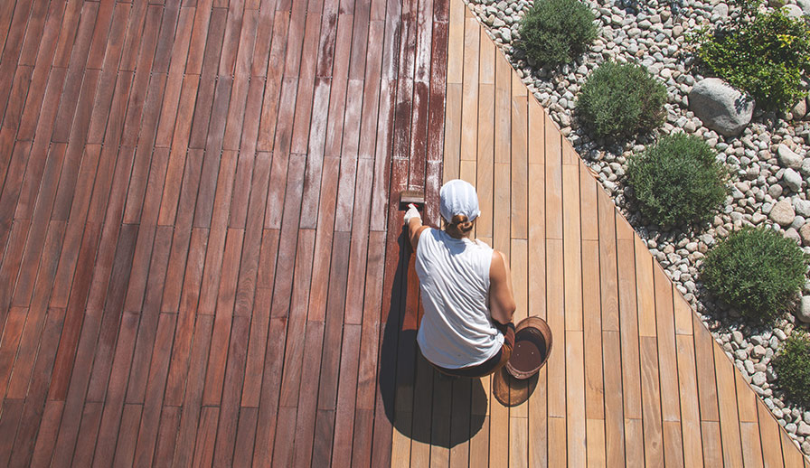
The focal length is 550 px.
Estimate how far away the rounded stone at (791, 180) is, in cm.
378.7
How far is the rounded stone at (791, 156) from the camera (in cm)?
383.0
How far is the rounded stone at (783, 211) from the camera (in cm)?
373.2
